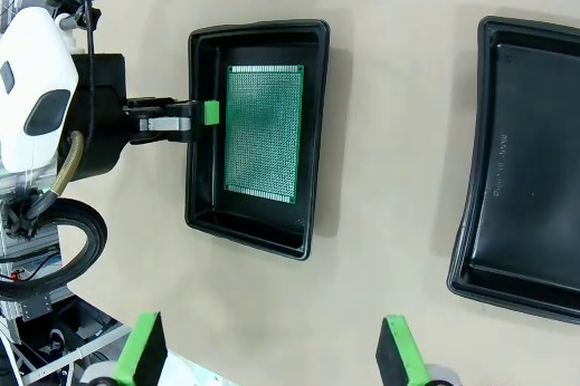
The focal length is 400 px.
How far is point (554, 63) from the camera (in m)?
0.208
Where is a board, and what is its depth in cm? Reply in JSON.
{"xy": [264, 134], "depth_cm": 35.3}
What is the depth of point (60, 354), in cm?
212.3
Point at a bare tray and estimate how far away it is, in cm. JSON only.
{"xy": [547, 180], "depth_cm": 23.0}
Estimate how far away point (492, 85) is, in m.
0.228
